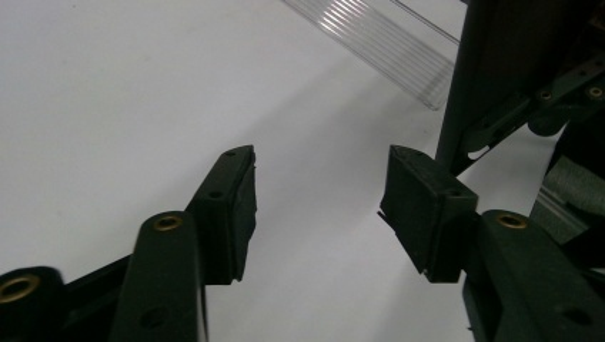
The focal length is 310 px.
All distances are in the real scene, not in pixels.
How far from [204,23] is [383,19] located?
0.219 metres

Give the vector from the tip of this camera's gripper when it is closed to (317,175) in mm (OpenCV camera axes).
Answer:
(2, 2, 146)

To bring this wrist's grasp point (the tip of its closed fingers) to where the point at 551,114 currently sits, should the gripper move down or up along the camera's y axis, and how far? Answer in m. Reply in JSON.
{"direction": "up", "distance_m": 0.035}

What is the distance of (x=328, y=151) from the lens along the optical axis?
0.894 ft

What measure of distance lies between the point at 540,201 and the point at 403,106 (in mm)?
1147

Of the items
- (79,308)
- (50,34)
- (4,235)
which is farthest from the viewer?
(50,34)

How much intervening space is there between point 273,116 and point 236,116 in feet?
0.108

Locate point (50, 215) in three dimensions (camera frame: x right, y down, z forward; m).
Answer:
(-0.162, 0.029, 0.198)

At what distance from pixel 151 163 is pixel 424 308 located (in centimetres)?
22.7

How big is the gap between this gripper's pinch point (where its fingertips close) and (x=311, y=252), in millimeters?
126

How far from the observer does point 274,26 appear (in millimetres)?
342

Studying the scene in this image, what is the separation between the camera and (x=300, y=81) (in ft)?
1.009

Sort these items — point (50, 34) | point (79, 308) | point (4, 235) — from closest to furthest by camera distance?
point (79, 308)
point (4, 235)
point (50, 34)

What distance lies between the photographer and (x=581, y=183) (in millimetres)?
1230

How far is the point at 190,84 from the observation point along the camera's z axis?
276 millimetres

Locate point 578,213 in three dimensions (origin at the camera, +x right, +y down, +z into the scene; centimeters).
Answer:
(103.8, 15.7, 115.5)

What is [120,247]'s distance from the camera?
198 millimetres

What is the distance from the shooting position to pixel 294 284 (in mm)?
210

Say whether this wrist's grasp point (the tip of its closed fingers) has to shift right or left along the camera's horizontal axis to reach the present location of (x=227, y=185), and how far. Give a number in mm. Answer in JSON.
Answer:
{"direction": "left", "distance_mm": 29}

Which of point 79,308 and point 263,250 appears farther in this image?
point 263,250

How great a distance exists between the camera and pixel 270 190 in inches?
9.52

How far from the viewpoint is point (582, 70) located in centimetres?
16.9

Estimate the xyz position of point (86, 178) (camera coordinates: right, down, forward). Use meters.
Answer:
(-0.151, 0.005, 0.215)

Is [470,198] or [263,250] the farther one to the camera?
[263,250]

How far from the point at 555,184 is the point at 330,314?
54.85 inches

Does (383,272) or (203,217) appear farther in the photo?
(383,272)

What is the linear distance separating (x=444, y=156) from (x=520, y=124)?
0.150ft
